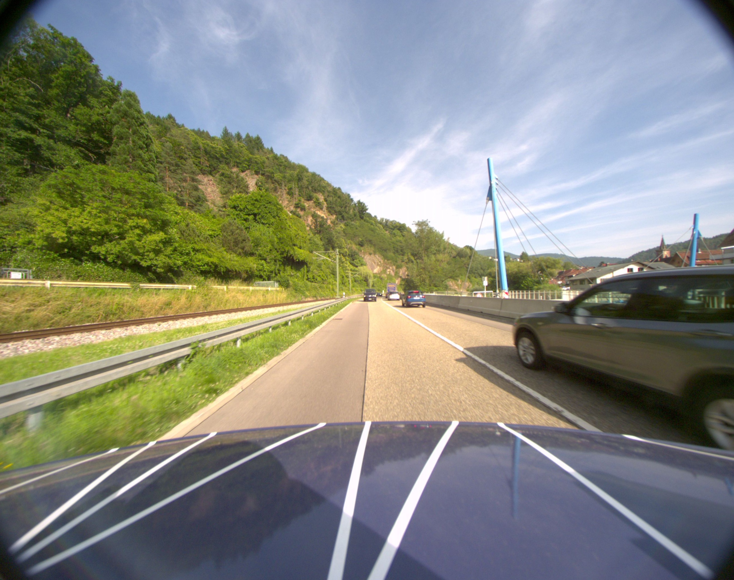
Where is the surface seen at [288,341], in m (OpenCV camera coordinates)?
(-2.39, 1.45, 7.73)

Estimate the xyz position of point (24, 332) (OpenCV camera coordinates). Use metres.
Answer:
(-13.59, 1.57, 10.19)

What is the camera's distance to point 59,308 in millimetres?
11679

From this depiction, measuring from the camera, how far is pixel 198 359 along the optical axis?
4823 mm

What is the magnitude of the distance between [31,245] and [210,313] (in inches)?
400

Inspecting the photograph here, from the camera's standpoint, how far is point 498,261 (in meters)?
28.6

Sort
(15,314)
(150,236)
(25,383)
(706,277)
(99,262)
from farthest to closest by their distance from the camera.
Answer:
1. (706,277)
2. (150,236)
3. (99,262)
4. (15,314)
5. (25,383)

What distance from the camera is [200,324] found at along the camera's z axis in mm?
13644

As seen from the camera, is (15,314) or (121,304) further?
(121,304)

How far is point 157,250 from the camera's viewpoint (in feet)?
64.9

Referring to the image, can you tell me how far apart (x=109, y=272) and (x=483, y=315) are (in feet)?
81.8

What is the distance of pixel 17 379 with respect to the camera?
450 centimetres

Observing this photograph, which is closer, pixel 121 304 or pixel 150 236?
pixel 121 304

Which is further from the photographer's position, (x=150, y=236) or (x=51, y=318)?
(x=150, y=236)

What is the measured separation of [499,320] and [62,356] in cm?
1521

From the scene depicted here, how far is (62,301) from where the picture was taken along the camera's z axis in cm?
1195

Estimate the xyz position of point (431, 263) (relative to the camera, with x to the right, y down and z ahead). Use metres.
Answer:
(10.88, -5.09, 44.75)

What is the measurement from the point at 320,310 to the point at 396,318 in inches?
194

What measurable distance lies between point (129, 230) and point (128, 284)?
3945 millimetres

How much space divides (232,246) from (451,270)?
3440 centimetres

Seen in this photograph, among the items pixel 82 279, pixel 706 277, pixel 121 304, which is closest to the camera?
pixel 121 304

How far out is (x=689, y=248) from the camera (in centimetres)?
4276

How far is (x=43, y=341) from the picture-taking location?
28.1 ft
